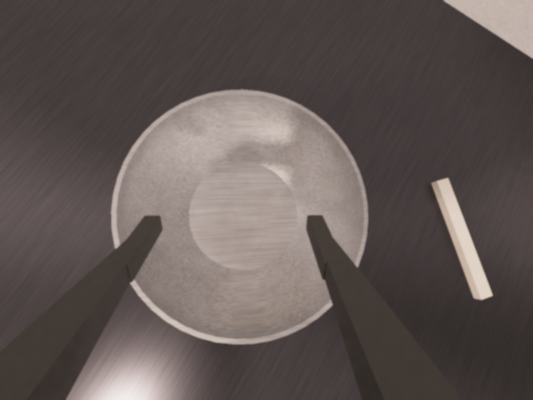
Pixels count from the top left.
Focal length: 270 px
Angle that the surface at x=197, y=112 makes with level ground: 59 degrees
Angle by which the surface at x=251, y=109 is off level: 54 degrees
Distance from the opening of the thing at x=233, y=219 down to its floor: 1.4 inches
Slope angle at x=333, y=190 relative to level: 46 degrees
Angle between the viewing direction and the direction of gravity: 12 degrees
